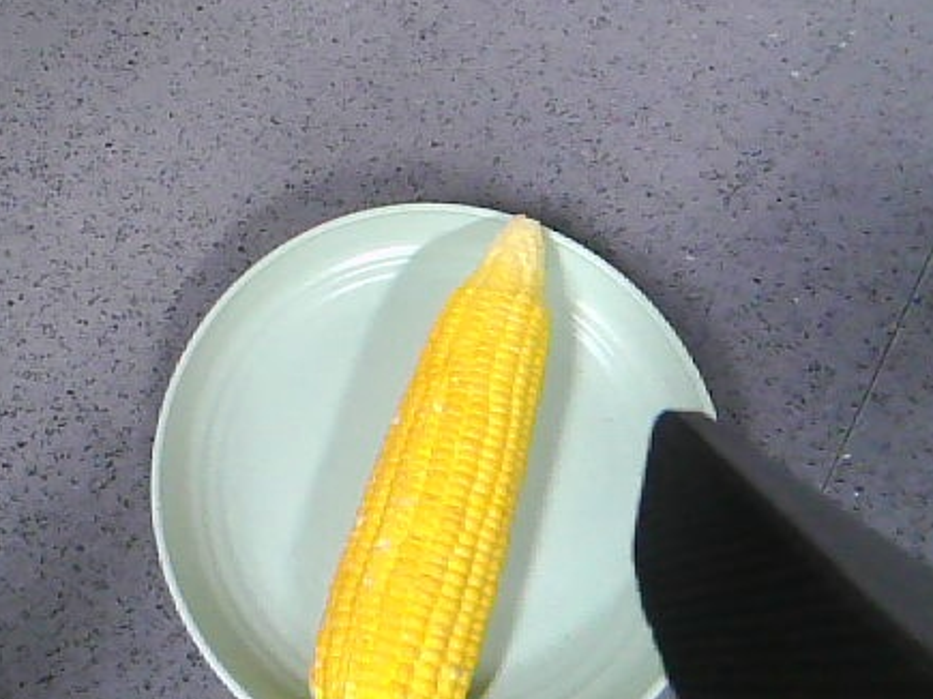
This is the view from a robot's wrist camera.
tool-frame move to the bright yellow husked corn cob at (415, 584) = right: 0.030 m, down: 0.154 m and forward: 0.165 m
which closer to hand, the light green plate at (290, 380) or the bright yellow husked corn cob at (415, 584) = bright yellow husked corn cob
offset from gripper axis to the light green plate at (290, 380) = left: 0.009 m and down: 0.131 m
